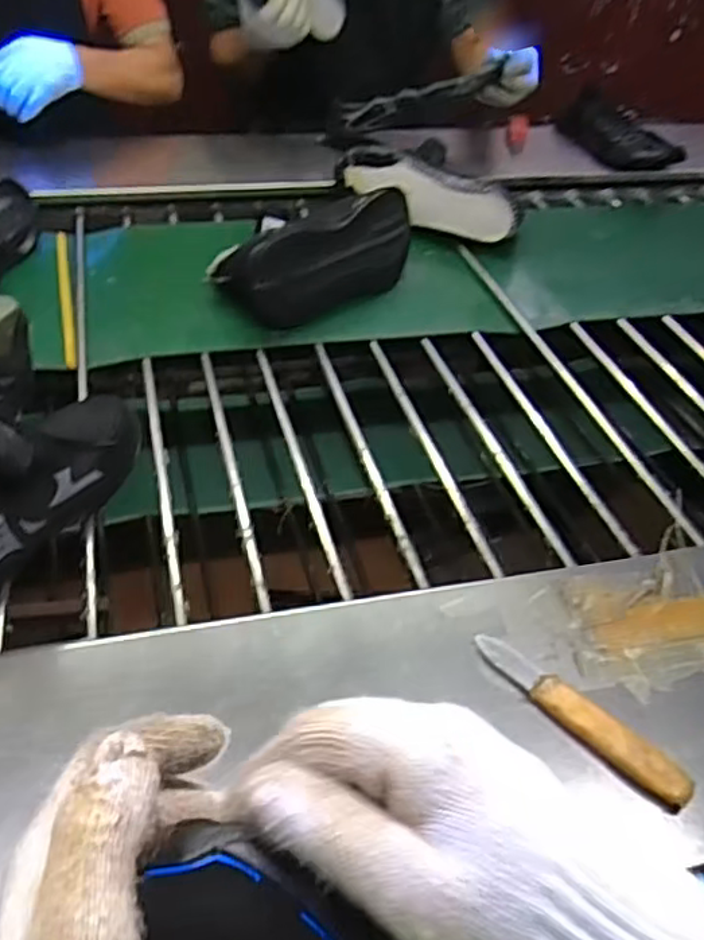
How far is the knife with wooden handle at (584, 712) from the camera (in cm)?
53.4
